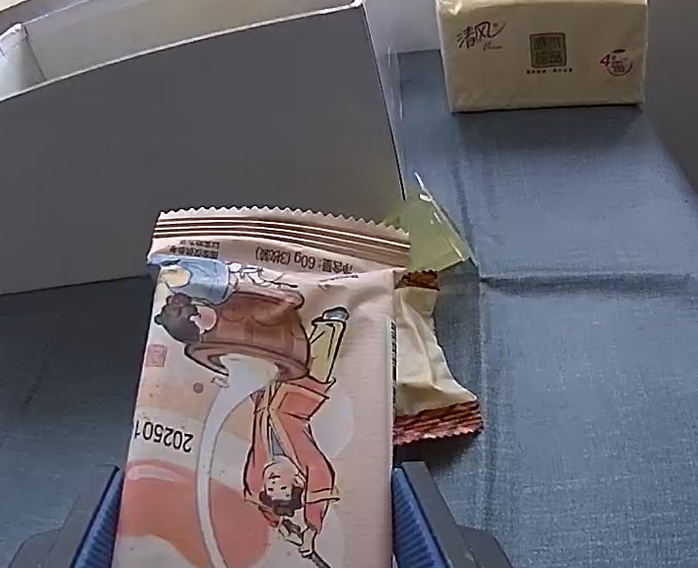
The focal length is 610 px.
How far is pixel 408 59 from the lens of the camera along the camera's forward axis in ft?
1.552

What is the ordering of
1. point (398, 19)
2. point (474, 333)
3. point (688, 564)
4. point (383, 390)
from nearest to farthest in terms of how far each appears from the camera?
point (383, 390), point (688, 564), point (474, 333), point (398, 19)

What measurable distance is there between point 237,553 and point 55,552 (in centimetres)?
3.3

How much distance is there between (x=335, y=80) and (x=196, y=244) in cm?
12.2

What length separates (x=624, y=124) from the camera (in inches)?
13.74

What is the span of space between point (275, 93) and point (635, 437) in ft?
0.634

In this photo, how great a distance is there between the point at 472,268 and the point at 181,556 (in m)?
0.204

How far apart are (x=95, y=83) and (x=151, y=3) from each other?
0.678 ft

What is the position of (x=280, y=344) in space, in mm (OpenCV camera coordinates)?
(-15, 13, 131)

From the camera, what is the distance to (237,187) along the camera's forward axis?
275mm

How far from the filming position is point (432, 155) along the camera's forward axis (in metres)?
0.354

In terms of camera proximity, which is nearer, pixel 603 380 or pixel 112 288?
pixel 603 380

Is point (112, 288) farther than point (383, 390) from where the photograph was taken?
Yes

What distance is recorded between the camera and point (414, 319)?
0.772 feet

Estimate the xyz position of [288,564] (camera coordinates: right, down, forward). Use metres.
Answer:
(-0.010, 0.051, 0.101)

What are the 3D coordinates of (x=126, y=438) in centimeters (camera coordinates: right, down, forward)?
(-9.2, 6.4, 23.5)

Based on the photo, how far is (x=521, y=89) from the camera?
1.200ft

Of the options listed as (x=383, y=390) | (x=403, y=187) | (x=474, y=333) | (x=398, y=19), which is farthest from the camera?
(x=398, y=19)

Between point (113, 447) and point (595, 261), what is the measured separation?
0.748ft

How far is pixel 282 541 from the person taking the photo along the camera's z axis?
0.340 feet

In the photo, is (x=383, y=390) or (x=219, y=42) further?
(x=219, y=42)

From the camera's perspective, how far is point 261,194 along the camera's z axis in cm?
27.7

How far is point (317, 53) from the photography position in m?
0.230
